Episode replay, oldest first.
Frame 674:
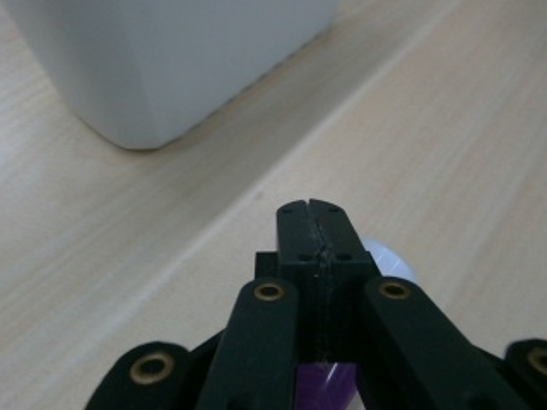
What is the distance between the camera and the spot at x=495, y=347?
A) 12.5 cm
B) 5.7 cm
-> A
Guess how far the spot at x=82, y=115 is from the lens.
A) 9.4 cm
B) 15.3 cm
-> B
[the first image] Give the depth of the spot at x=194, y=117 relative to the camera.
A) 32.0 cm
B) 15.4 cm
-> B
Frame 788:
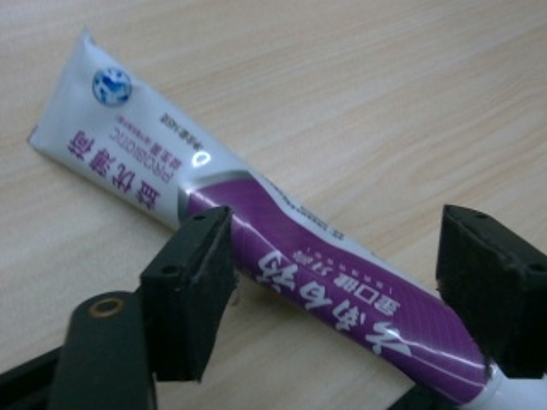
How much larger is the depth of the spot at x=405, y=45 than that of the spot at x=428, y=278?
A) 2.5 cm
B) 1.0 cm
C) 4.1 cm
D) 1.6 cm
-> C
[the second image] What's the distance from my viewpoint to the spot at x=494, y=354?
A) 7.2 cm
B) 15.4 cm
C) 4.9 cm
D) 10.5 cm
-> A
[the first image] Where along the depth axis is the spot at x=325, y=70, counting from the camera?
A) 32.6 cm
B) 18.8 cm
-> B
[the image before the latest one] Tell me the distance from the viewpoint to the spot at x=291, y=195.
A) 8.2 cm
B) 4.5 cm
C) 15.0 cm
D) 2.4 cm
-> C
